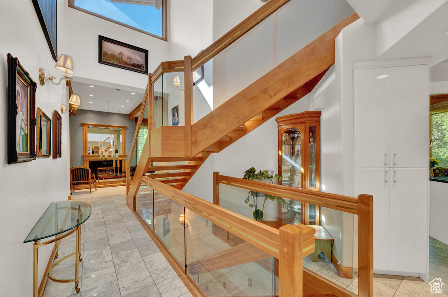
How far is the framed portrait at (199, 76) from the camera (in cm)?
234.8
